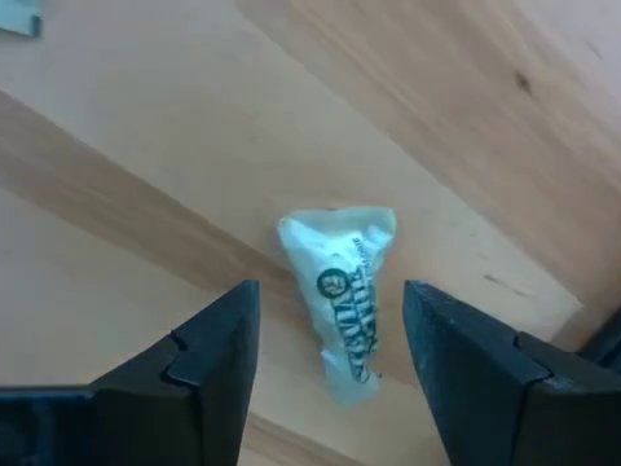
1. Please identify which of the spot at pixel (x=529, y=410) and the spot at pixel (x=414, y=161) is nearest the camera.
The spot at pixel (x=529, y=410).
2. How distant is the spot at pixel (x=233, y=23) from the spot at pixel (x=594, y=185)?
10.9 cm.
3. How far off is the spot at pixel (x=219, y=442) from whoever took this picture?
7.0 cm.
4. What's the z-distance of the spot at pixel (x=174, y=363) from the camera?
6.4 cm.
